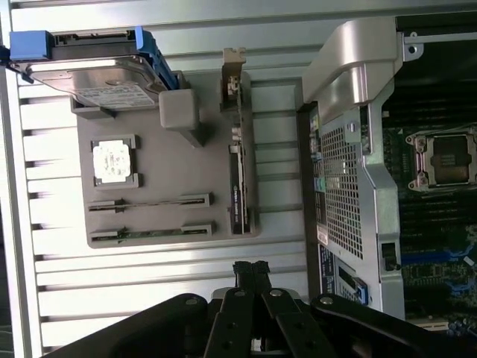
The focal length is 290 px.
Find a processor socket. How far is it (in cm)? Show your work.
Location: (446, 156)
Endpoints: (440, 134), (444, 190)
Apparent span = sqrt((444 - 440)**2 + (190 - 134)**2) = 56 px
Actual span ~ 6.9 cm
Distance from the camera = focal length * actual span / apparent span = 290 * 6.9 / 56 = 35.7 cm
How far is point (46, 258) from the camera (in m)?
0.373
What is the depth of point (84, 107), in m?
0.329
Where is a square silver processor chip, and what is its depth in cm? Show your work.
Location: (112, 154)
Endpoints: (110, 140), (113, 182)
Apparent span = sqrt((113 - 110)**2 + (182 - 140)**2) = 42 px
Actual span ~ 5.0 cm
Distance from the camera = focal length * actual span / apparent span = 290 * 5.0 / 42 = 34.5 cm
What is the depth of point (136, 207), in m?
0.361
